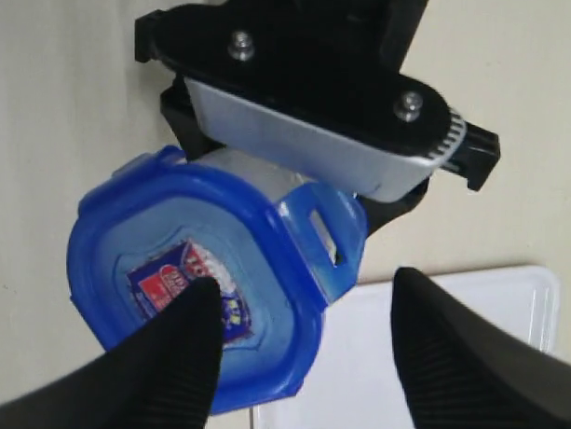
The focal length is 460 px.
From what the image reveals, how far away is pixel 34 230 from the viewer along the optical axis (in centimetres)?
28.4

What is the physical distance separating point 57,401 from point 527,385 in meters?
0.06

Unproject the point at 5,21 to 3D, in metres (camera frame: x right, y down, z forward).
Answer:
(-0.152, -0.104, 0.248)

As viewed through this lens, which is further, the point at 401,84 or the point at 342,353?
the point at 342,353

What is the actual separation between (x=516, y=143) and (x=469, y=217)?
6.9cm

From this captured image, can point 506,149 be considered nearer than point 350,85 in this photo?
No

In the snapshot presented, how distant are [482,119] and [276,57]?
284 mm

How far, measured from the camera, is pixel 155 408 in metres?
0.07

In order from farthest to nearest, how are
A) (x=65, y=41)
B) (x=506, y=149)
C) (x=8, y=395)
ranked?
(x=506, y=149)
(x=8, y=395)
(x=65, y=41)

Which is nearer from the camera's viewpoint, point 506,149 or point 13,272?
point 13,272

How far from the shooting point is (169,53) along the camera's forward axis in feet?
0.37

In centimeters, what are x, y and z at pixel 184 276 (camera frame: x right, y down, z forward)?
(-3.0, 1.8, 13.7)

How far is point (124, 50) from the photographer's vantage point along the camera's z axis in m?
0.27

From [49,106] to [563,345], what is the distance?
1.574 ft

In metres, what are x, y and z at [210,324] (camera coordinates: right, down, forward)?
(-0.017, 0.025, 0.105)

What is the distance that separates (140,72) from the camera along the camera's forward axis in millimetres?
273

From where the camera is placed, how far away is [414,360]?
4.00 inches

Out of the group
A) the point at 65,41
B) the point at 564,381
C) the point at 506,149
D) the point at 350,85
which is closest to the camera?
the point at 564,381

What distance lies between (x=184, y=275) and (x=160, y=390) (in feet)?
0.22

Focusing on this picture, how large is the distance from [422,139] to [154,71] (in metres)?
0.21

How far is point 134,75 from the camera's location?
0.27m

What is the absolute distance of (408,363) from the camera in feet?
0.35

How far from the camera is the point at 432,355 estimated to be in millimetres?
91
